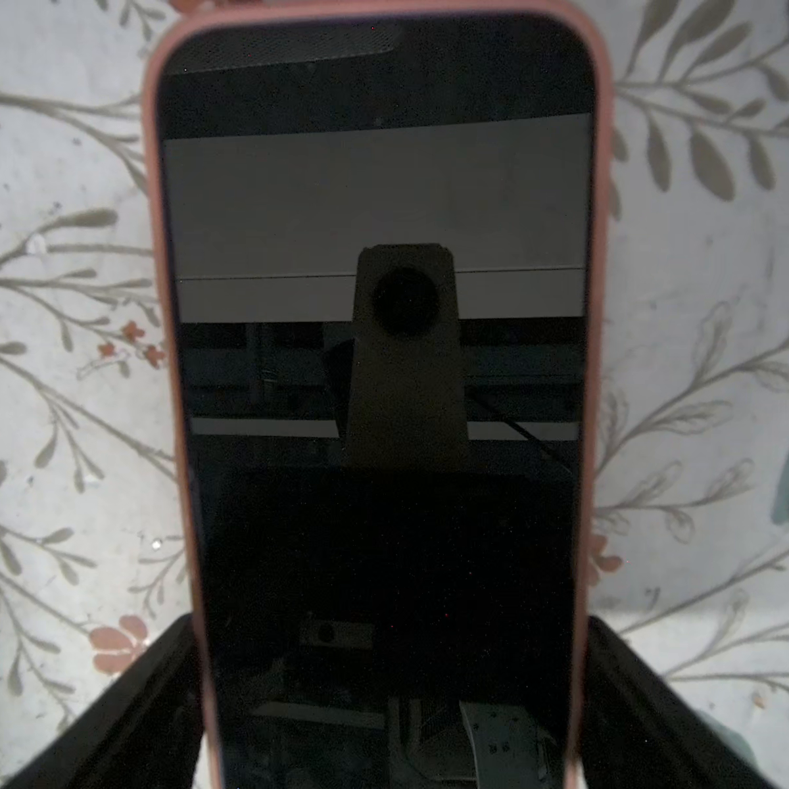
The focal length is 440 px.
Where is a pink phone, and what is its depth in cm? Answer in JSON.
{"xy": [377, 146], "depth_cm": 7.6}
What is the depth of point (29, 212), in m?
0.083
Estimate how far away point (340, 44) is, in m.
0.070
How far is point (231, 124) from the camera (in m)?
0.076
